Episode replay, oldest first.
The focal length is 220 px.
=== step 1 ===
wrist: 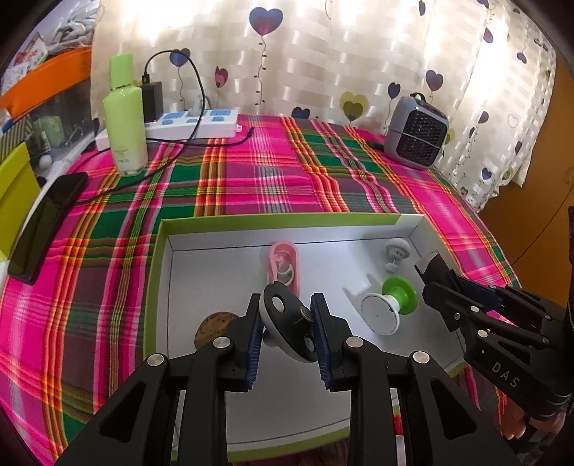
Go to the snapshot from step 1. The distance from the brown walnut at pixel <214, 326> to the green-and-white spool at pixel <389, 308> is 4 inches.
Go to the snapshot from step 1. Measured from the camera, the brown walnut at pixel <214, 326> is 4 inches away.
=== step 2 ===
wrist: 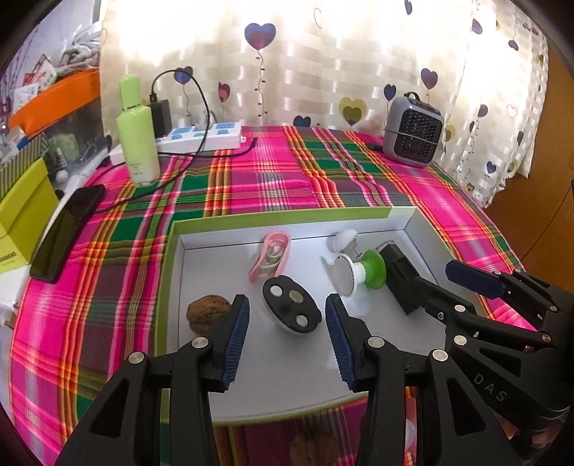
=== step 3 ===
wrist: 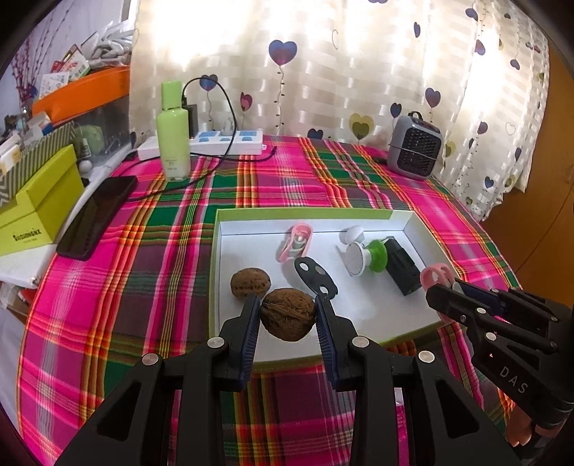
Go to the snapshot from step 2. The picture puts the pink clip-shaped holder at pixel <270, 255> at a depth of 7 inches.
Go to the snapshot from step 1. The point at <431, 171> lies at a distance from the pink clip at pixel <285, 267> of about 17 inches.
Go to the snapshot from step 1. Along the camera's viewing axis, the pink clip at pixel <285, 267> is 6 inches out.
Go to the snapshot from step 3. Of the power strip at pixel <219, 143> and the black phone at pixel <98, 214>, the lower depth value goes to the black phone.
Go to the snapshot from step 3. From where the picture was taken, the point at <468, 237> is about 12 inches away.
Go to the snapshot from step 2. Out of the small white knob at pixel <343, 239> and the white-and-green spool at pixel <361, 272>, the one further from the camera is the small white knob.
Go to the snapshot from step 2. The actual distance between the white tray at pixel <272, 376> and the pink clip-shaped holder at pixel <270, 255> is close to 4 inches.
